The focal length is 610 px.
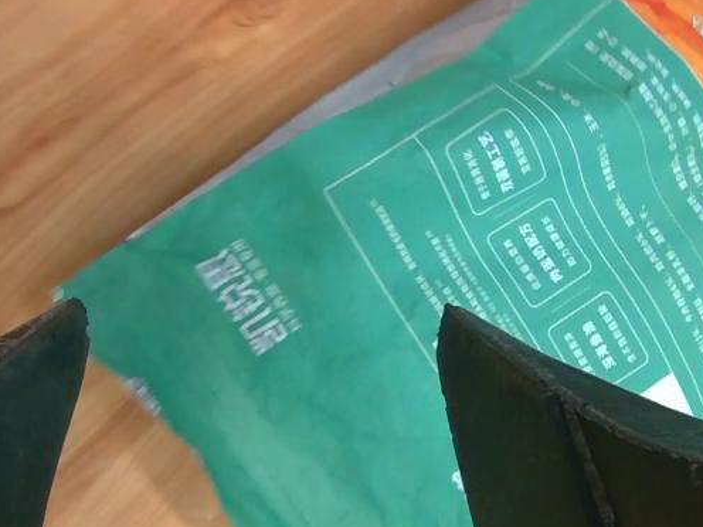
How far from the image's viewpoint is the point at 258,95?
25.3 centimetres

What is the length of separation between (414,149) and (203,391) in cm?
10.6

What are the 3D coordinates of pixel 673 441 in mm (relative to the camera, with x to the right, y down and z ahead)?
(39, 22, 81)

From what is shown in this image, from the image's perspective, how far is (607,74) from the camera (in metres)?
0.216

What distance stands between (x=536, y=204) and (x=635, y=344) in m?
0.062

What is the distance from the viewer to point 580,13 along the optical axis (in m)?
0.222

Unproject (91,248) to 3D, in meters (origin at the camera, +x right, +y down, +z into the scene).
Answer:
(-0.096, -0.005, 0.215)

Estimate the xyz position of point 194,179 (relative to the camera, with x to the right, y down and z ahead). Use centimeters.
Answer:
(-6.3, -3.4, 23.7)

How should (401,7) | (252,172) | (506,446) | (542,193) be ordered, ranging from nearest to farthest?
(506,446)
(252,172)
(542,193)
(401,7)

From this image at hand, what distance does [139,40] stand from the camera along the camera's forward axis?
22.7cm

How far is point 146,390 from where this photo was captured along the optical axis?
19.3 centimetres

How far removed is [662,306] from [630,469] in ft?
0.553

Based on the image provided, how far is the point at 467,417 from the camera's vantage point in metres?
0.133

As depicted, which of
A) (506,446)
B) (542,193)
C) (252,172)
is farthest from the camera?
(542,193)

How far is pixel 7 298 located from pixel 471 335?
0.523 ft

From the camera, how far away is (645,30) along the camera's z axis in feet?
0.725

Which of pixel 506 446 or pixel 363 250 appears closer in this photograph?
pixel 506 446

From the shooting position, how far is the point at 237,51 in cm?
24.8

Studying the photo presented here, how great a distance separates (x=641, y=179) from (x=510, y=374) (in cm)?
14.1

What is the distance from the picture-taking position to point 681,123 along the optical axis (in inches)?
8.64

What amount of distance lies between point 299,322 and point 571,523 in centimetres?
12.7

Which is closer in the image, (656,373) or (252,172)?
(252,172)

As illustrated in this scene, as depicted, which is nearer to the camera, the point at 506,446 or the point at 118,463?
the point at 506,446
